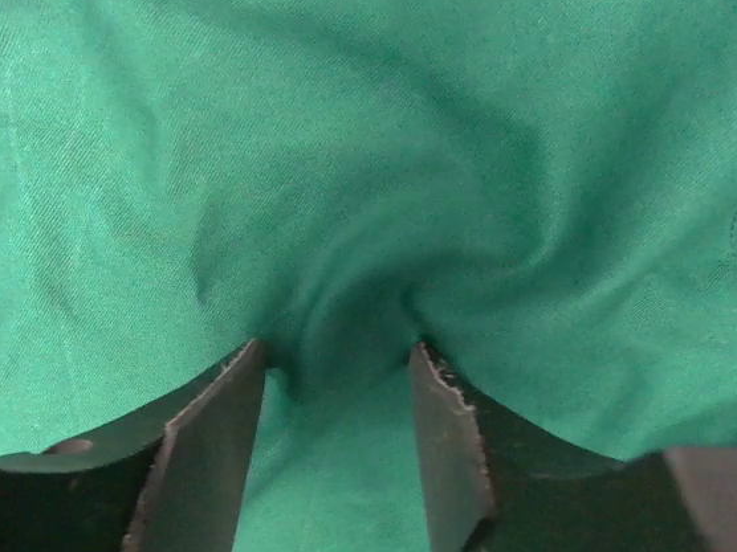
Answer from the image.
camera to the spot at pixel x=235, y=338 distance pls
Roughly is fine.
0.15 m
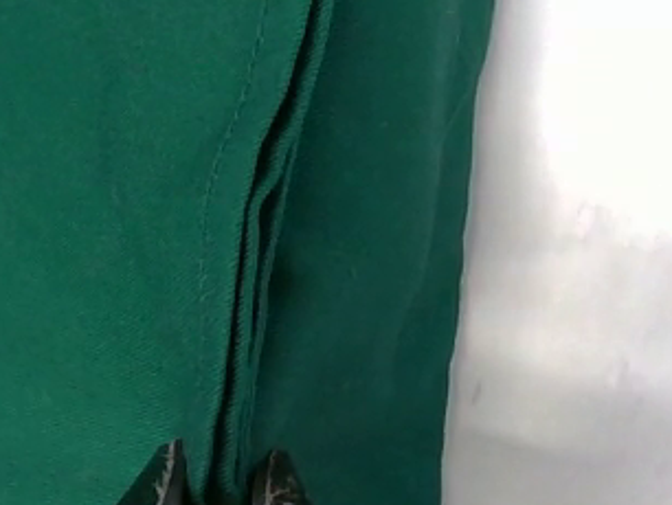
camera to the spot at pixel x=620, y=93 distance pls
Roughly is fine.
0.18 m
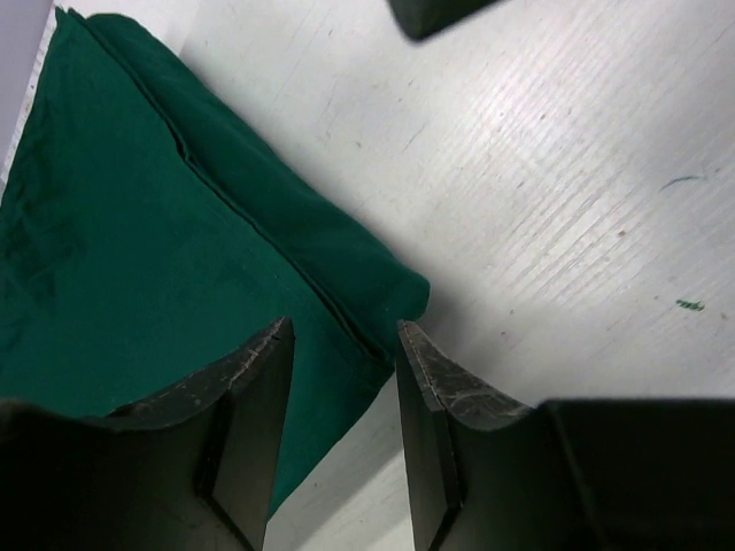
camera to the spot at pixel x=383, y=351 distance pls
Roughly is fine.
0.16 m
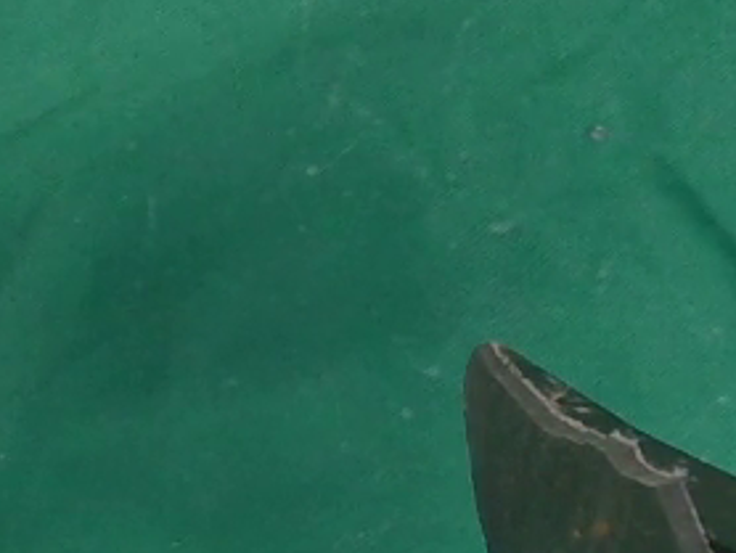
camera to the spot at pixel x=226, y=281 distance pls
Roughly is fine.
0.22 m
